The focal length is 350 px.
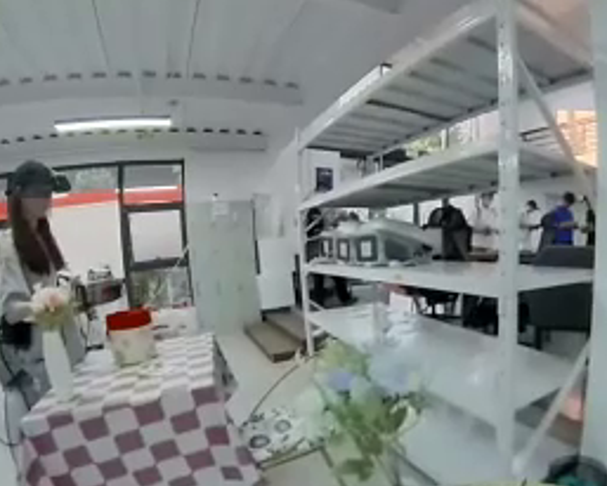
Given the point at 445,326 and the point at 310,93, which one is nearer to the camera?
the point at 445,326

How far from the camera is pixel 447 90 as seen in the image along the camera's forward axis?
154.2cm

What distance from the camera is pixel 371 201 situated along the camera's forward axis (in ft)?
7.489

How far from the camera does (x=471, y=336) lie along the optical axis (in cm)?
174.1

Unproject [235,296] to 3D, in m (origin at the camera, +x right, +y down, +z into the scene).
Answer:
(-0.974, 0.722, 5.302)

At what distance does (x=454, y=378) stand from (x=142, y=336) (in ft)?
4.155

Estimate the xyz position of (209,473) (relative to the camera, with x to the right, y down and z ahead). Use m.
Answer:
(-0.356, 0.704, 1.071)

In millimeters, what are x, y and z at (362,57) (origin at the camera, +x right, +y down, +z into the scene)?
(389, -1545, 2924)

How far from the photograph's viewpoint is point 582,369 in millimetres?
967

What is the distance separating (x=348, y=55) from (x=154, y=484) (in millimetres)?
3224

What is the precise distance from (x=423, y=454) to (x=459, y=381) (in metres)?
0.495

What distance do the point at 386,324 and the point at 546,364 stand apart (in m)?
1.137

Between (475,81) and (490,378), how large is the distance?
4.193 ft

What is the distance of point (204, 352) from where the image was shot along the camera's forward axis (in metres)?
1.489

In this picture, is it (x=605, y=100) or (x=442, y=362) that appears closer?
(x=605, y=100)

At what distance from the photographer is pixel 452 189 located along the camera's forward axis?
71.05 inches

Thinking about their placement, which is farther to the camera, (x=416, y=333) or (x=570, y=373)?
(x=416, y=333)

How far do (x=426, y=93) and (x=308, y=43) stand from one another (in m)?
1.967

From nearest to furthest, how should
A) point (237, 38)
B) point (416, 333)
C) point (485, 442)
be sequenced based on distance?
point (485, 442) → point (416, 333) → point (237, 38)

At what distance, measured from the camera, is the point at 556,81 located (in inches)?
48.52

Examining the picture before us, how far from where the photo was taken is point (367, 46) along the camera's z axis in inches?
110.10

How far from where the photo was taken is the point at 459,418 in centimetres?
163.2

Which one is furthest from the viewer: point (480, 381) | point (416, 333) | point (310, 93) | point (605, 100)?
point (310, 93)
